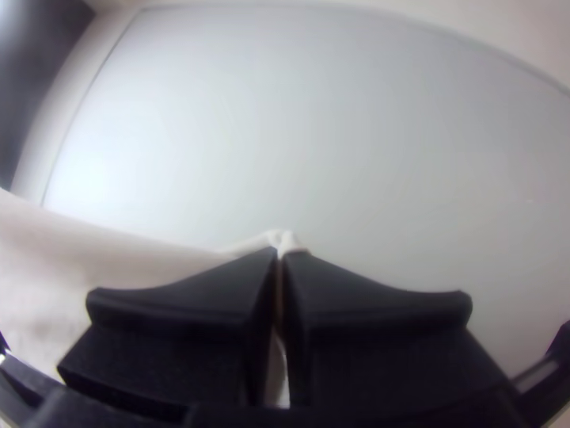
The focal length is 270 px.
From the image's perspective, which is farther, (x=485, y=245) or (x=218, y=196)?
(x=218, y=196)

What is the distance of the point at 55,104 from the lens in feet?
3.069

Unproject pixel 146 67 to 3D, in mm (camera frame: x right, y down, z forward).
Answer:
(-491, -502, 767)

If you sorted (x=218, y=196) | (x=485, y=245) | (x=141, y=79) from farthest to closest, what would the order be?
(x=141, y=79) → (x=218, y=196) → (x=485, y=245)

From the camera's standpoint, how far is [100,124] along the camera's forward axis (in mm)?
782

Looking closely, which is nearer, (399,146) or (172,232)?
(399,146)

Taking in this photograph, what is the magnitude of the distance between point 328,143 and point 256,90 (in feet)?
0.783

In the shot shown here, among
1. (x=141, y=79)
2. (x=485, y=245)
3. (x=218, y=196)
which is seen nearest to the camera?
(x=485, y=245)

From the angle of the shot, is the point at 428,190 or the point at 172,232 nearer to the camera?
the point at 428,190

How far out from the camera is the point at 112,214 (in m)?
0.696

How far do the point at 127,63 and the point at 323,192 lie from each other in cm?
90.9

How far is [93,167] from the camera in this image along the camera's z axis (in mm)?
755

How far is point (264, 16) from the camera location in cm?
67.6

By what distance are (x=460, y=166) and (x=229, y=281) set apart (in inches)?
23.48

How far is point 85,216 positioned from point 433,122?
3.412 ft

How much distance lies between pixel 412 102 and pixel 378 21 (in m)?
0.285

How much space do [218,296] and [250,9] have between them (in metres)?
0.933

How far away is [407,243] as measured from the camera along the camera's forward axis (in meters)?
0.507

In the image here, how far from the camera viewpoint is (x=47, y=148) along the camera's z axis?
884mm

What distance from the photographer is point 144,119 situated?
0.722m

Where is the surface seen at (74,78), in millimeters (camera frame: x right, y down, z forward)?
(-1044, -627, 914)

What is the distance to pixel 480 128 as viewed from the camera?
49.1 centimetres

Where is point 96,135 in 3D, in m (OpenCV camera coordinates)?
(-0.683, -0.263, 0.778)
